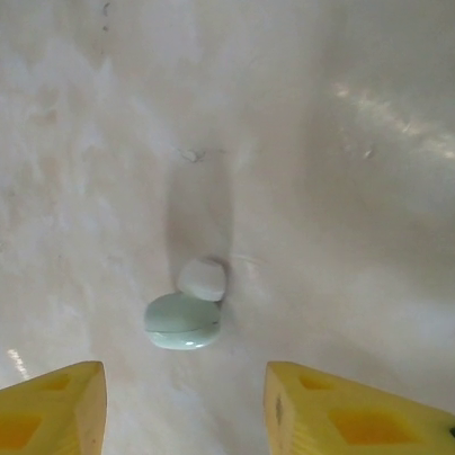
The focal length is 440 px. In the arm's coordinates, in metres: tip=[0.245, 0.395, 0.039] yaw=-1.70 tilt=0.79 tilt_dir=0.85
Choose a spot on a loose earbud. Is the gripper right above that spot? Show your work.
Loose earbud: pixel (185, 315)
Spot straight below the gripper: (253, 349)
Gap right in the picture ≈ -0.015 m
Gap up in the picture ≈ 0.008 m
Picture right, in the arm's axes = (cos(yaw), sin(yaw)) = (cos(-1.70), sin(-1.70)) = (-0.129, -0.992)
Picture up, in the arm's axes = (-sin(yaw), cos(yaw)) = (0.992, -0.129)
Move = gap right × picture right + gap up × picture up = -0.015 × (-0.129, -0.992) + 0.008 × (0.992, -0.129) = (0.010, 0.014) m
Goal = tip + move = (0.245, 0.395) + (0.010, 0.014) = (0.255, 0.409) m
Distance to move = √(0.010² + 0.014²) = 0.017 m
Lined up (within 0.02 m)? 0.017 < 0.02, so yes
